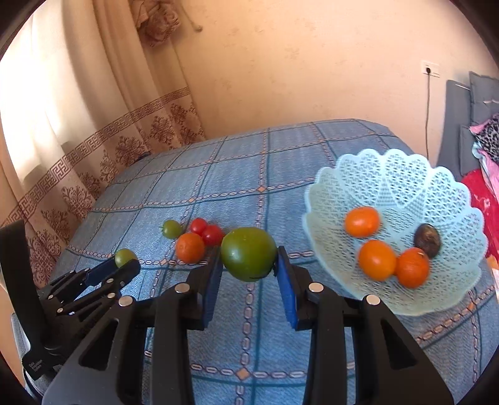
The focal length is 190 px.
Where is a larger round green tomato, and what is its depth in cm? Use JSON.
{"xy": [248, 252], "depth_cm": 10.3}
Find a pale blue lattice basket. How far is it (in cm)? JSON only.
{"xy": [409, 193], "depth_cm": 18.8}
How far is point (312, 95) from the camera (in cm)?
88.5
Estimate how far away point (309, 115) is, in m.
0.967
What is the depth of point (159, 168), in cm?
46.7
